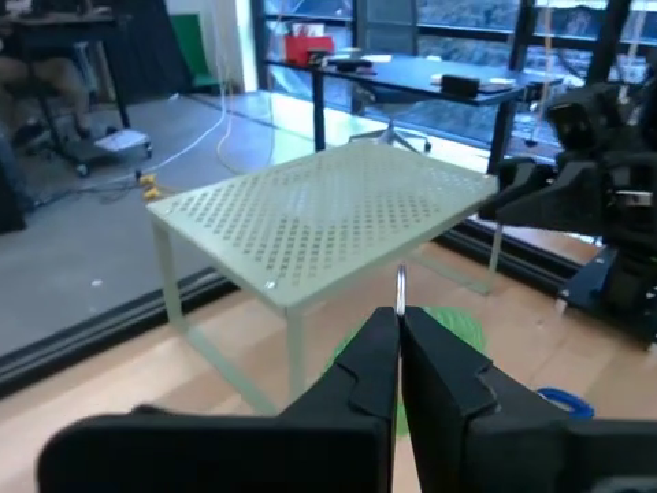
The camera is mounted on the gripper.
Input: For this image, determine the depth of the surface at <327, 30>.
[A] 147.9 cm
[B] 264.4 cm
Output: B
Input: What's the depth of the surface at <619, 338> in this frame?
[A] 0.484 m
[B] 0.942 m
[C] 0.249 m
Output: A
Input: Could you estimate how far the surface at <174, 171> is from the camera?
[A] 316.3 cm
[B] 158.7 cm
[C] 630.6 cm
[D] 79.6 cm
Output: A
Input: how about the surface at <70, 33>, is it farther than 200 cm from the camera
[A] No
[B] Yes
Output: B
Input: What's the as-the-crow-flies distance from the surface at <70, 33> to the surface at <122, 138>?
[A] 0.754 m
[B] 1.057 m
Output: A
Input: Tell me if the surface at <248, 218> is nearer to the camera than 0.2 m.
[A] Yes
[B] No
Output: B
